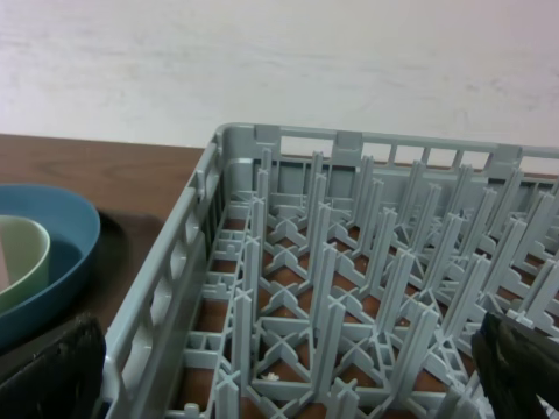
Query: does the point at (219, 128) exceed 200 millimetres in distance from the camera
Result: Yes
Query: Depth to the point at (69, 113), please. Tell me briefly.
Result: 589 millimetres from the camera.
Query: Work out how far the point at (532, 148) is from the point at (219, 128). Answer in a sentence.
Result: I'd say 355 millimetres.
Query: I need to know which is nearer the camera, the point at (273, 150) or the point at (14, 97). Answer in a sentence.
Result: It's the point at (273, 150).
Query: Can you tell how far the point at (493, 56) is from the camera? Answer in a sentence.
Result: Its depth is about 523 millimetres.
Query: I need the actual distance from the point at (69, 113) to the point at (493, 56), not the on-screen one. Tell me briefly.
Result: 635 millimetres
